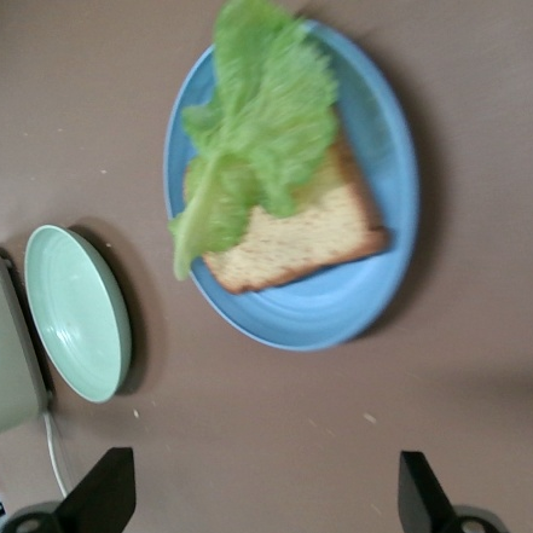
**How much more must the gripper move forward for its fingers to be level with the lettuce leaf located at (262, 135)?**
The forward distance from the fingertips along the gripper's axis to the lettuce leaf located at (262, 135) is 105 mm.

**left/right + up/down from the gripper axis to the lettuce leaf located at (262, 135)**
To face the lettuce leaf located at (262, 135) head-on, the hand should translate 9 mm to the left and 133 mm up.

